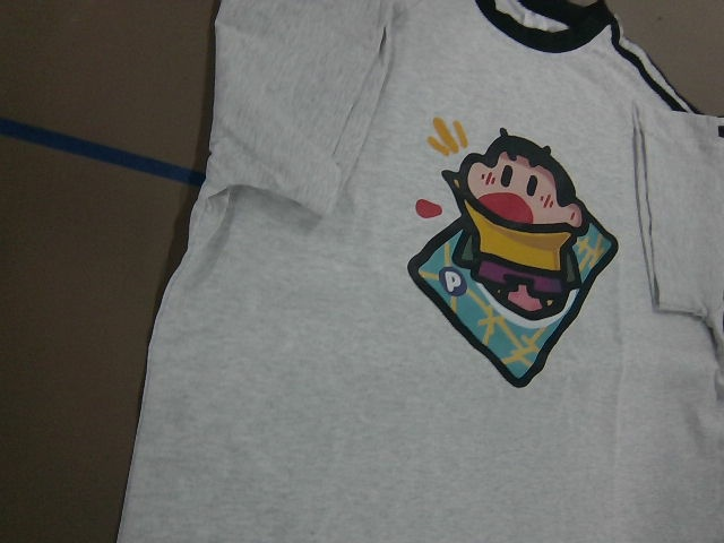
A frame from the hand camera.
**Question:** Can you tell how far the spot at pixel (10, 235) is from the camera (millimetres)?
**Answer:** Roughly 289 millimetres

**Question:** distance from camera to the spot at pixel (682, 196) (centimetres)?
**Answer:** Roughly 52.9 centimetres

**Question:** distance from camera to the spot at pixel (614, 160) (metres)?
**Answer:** Roughly 0.498 metres

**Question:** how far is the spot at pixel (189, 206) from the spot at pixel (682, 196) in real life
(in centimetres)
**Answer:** Roughly 47.6 centimetres

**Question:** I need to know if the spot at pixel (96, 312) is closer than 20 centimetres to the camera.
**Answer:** Nope

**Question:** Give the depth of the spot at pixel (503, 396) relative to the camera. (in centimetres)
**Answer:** Roughly 40.7 centimetres

